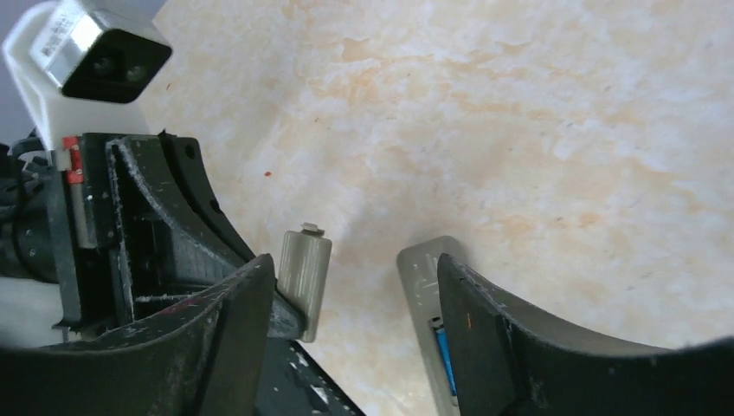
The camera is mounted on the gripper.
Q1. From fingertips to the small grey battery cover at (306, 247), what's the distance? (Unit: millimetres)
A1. 38 mm

